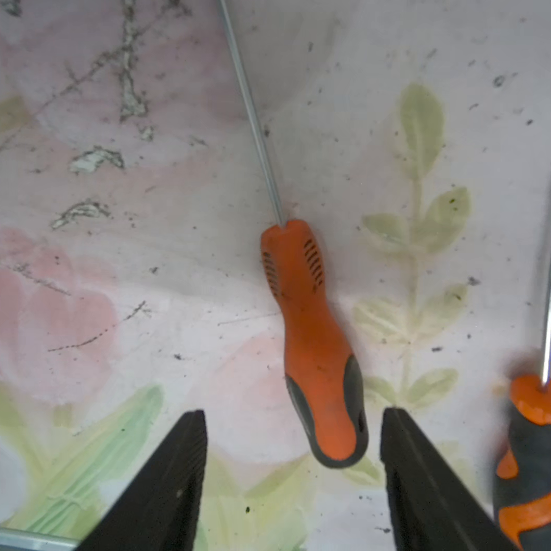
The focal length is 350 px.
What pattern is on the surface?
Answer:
It has a faded pattern of pink flowers and green leaves.
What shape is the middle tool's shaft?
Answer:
It is long, thin and straight.
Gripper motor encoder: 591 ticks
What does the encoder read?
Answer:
591 ticks
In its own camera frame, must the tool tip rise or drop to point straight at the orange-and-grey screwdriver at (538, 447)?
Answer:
down
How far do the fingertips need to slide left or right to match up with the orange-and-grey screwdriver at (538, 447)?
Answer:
8.9 cm right
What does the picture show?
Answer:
A screwdriver with an orange and dark grey handle lies on a worn floral surface near two black gripper fingers, with part of another similar tool at the right edge.
